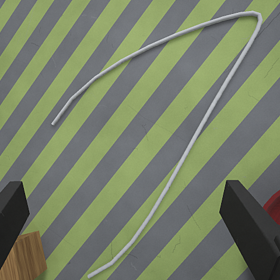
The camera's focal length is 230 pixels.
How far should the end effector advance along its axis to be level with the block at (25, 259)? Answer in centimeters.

About 5.1 cm, forward only.

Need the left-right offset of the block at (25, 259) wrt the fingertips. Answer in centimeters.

Probably 9.4 cm to the left.

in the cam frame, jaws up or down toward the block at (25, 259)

Go down.

